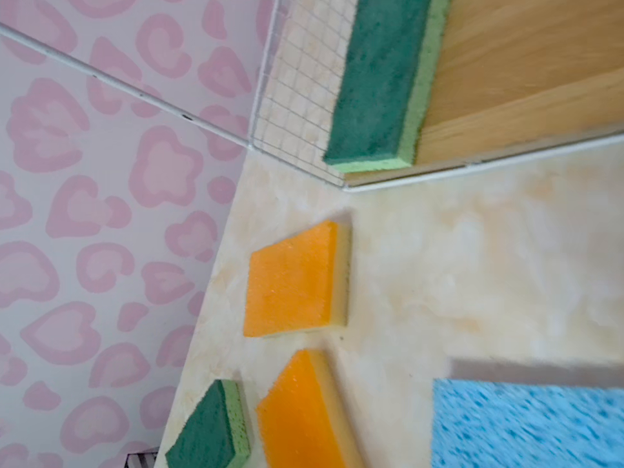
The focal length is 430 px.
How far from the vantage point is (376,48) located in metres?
0.278

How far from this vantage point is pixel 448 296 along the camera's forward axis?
227 millimetres

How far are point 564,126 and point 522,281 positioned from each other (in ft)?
0.222

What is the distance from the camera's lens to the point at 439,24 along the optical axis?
25.5 cm

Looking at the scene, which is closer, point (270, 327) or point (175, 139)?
point (270, 327)

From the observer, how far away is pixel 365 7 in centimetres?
30.0

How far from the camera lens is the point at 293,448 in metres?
0.280

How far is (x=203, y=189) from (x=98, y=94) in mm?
142

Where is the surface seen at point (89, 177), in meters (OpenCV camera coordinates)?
(-0.238, -0.055, 0.527)

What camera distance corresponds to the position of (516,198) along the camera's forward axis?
205mm

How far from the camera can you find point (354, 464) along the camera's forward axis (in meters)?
0.245

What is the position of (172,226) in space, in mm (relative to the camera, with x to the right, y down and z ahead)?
(-168, -6, 577)

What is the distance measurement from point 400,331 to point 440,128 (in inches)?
4.42

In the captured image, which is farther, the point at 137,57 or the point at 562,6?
the point at 137,57

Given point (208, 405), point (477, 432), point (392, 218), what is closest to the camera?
point (477, 432)

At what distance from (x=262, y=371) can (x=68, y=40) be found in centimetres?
37.4

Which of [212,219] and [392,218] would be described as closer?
[392,218]

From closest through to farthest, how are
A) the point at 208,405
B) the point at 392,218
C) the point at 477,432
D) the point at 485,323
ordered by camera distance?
the point at 477,432 < the point at 485,323 < the point at 392,218 < the point at 208,405

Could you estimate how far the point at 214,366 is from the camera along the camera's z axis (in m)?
0.453

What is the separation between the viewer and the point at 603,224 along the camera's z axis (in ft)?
0.550

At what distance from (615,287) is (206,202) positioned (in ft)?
1.652

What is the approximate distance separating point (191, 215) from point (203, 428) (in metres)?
0.268

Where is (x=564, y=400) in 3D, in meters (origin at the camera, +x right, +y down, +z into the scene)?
(0.098, 0.060, 0.151)
